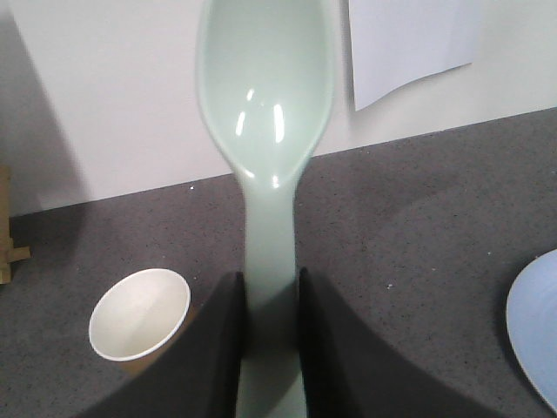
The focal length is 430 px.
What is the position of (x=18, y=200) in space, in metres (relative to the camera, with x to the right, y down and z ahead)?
(-0.427, 0.016, 0.730)

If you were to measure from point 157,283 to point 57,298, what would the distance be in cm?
25.9

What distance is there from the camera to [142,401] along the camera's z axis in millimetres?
63

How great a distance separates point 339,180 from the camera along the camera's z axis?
0.654 metres

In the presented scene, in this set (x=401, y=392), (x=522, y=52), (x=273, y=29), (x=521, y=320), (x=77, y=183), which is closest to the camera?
(x=401, y=392)

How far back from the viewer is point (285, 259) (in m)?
0.113

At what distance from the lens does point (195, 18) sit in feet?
1.821

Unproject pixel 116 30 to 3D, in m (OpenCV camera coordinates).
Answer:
(-0.201, -0.211, 0.561)

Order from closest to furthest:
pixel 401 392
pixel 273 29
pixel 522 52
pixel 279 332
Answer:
pixel 401 392 < pixel 279 332 < pixel 273 29 < pixel 522 52

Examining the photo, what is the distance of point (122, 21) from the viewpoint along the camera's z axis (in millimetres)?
554

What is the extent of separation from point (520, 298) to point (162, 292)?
0.349m

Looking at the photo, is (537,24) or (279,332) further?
(537,24)

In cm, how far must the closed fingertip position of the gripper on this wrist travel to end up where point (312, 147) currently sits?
4.5

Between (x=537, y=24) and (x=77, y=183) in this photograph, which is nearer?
(x=537, y=24)

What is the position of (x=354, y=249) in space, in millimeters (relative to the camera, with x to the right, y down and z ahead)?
(107, 74, 547)

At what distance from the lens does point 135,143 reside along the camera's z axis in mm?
673

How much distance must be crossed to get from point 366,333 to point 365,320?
1.354 feet

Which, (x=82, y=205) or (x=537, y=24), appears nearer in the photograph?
(x=537, y=24)

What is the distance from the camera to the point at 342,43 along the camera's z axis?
55.6cm

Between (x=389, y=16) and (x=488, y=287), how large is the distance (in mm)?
340

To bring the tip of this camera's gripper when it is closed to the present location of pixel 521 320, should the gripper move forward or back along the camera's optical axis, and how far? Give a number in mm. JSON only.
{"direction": "forward", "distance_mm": 291}

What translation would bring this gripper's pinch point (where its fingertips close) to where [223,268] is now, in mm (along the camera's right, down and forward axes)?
(-63, 72, 445)

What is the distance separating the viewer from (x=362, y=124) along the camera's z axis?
679 millimetres

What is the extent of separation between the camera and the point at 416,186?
2.005ft

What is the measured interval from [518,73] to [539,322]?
392 millimetres

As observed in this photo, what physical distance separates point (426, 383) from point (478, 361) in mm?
409

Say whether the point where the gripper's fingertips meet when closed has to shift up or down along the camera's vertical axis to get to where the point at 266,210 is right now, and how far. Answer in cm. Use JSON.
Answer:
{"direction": "up", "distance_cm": 2.5}
